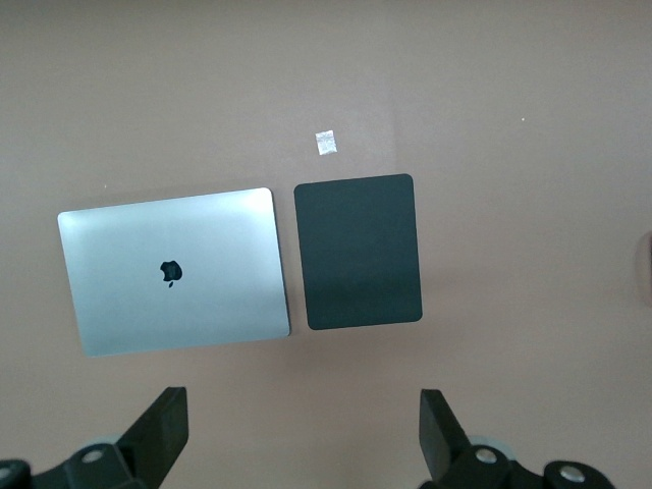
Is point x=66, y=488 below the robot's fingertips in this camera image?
Yes

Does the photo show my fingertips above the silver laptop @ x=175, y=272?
No

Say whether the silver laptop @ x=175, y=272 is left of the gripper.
Yes

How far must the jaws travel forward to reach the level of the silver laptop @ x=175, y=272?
Around 38.3 cm

